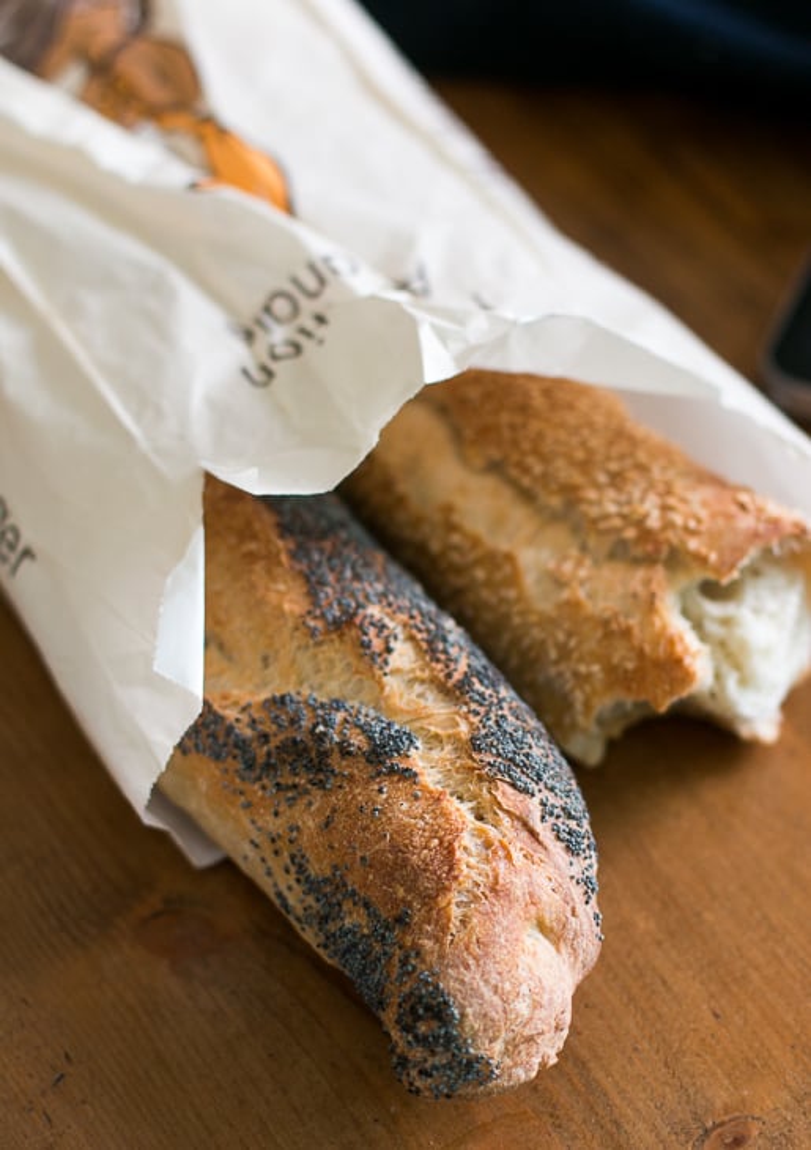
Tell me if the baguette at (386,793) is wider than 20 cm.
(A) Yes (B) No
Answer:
B
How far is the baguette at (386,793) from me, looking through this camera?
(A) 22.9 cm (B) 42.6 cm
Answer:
B
